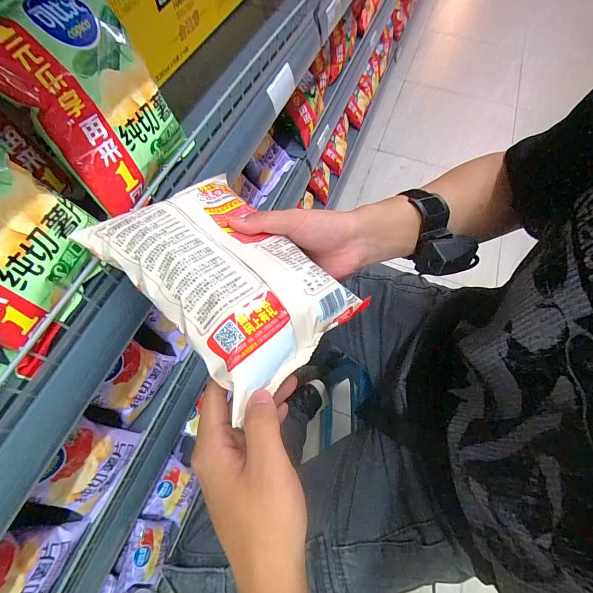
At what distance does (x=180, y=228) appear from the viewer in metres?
0.275

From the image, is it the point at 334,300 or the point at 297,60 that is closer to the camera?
the point at 334,300

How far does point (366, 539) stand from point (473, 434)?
0.201m

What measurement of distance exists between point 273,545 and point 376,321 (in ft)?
1.307

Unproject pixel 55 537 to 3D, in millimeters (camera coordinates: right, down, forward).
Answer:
(-315, 315, 445)

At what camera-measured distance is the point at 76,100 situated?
0.920ft

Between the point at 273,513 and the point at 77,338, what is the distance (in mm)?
242

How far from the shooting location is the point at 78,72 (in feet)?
0.909

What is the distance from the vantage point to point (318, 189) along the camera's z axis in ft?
3.695

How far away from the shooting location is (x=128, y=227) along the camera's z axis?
276 mm

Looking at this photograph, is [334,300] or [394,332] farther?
[394,332]

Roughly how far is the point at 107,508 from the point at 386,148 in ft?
5.056

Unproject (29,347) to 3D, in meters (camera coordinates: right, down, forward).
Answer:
(-0.218, 0.042, 0.277)

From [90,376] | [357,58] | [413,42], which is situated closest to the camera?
[90,376]

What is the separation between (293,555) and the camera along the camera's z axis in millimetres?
196

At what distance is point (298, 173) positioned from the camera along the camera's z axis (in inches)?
32.79

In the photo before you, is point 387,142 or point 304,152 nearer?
point 304,152

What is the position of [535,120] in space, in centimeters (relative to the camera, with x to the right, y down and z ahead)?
(117.1, -86.4, 166.8)

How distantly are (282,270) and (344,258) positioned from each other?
0.268 feet

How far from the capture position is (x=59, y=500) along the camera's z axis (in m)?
0.432

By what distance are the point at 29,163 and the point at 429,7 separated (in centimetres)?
217.9

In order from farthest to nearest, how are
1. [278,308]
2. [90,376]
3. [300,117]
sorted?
[300,117] > [90,376] > [278,308]

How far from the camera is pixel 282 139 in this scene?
2.587 feet
